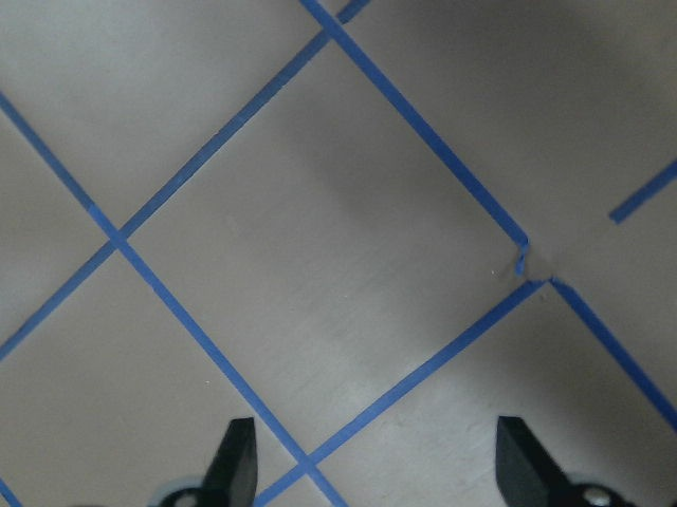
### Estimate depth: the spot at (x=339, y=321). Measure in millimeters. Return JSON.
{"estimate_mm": 385}

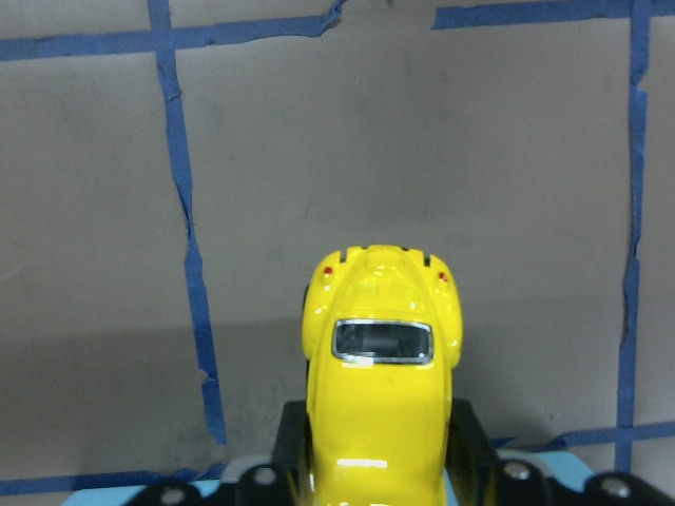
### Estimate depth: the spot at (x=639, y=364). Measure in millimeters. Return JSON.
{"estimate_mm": 280}

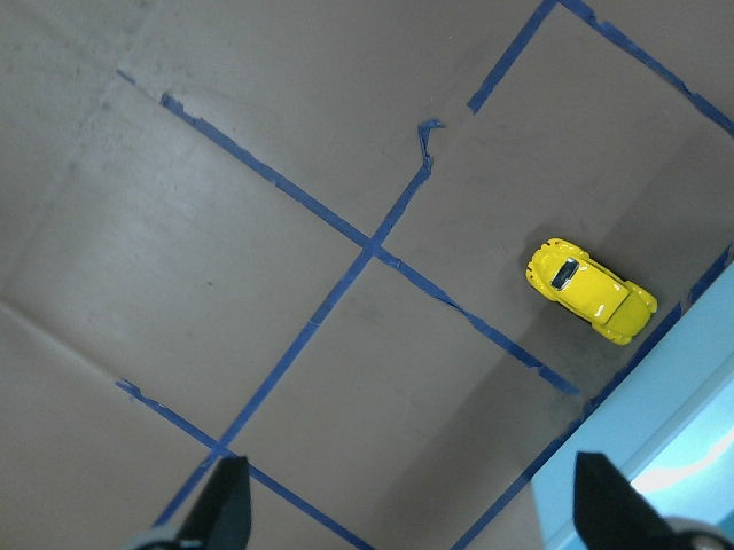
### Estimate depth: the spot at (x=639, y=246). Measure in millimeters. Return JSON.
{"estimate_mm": 433}

